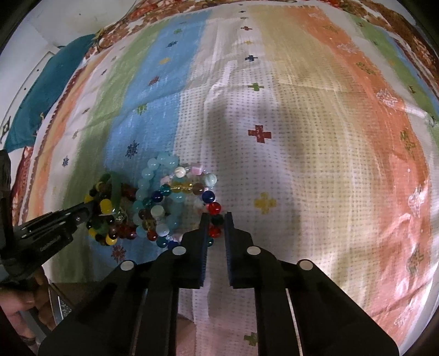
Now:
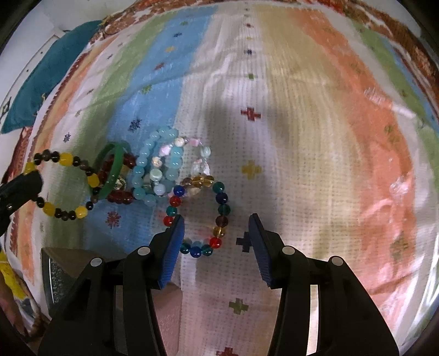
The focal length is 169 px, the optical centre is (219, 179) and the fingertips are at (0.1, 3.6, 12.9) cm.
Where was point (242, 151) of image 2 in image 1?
[253, 182]
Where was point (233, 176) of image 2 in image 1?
[245, 210]
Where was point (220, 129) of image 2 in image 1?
[226, 155]
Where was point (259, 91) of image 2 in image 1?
[267, 104]
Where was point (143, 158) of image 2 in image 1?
[143, 191]
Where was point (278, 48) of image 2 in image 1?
[281, 52]
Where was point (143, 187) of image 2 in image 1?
[145, 226]
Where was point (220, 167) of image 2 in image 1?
[229, 200]
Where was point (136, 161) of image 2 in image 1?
[135, 194]
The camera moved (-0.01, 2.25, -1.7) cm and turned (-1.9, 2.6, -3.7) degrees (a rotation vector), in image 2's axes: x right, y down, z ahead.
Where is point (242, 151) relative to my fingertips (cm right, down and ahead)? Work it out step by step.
Match in image 1: (253, 182)
Lens distortion: small
With the camera's turn undone = (253, 182) rotated by (1.9, -2.6, 3.7) degrees = (245, 178)
Shift in y = 178 - 151 = 27 px
Pixels from centre = 178 - 179 = -1 px
Depth = (focal length × move down - pixels from centre × move ahead) / shift = (169 × 2.25 - (-1) × (-1.7)) / 27 = (380.25 - 1.7) / 27 = 378.55 / 27 = 14.0 cm
Right of the camera = (x - centre x) × depth / focal length = (242 - 219) × 14.0 / 169 = 1.9 cm
Down from the camera = (y - centre y) × depth / focal length = (151 - 179) × 14.0 / 169 = -2.3 cm
From the fingertips = (right, down, depth) - fingertips = (1.9, -2.3, 14.0) - (0.1, 3.6, 12.9) = (1.8, -5.9, 1.1) cm
If I closed now, would that point be between the fingertips? no
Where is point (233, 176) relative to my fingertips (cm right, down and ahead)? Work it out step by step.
Match in image 1: (245, 210)
Lens distortion: small
With the camera's turn undone = (245, 210) rotated by (1.9, -2.6, 3.7) degrees = (235, 205)
Shift in y = 205 - 176 = 29 px
Pixels from centre = 205 - 179 = 26 px
Depth = (focal length × move down - pixels from centre × move ahead) / shift = (169 × 2.25 - 26 × (-1.7)) / 29 = (380.25 - (-44.2)) / 29 = 424.45 / 29 = 14.6 cm
Right of the camera = (x - centre x) × depth / focal length = (233 - 219) × 14.6 / 169 = 1.2 cm
Down from the camera = (y - centre y) × depth / focal length = (176 - 179) × 14.6 / 169 = -0.3 cm
From the fingertips = (right, down, depth) - fingertips = (1.2, -0.3, 14.6) - (0.1, 3.6, 12.9) = (1.1, -3.9, 1.7) cm
If I closed now, would that point be between the fingertips? no
